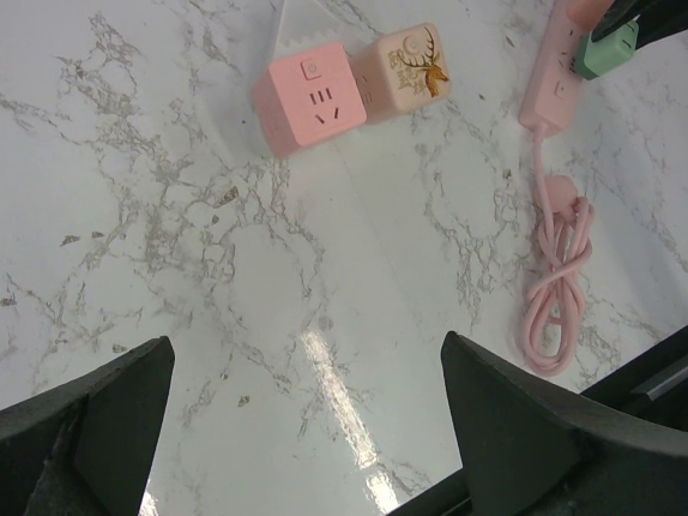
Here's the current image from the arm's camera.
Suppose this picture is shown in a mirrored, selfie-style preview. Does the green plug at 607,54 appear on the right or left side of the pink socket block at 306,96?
Left

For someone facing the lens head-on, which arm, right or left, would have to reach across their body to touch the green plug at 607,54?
Right

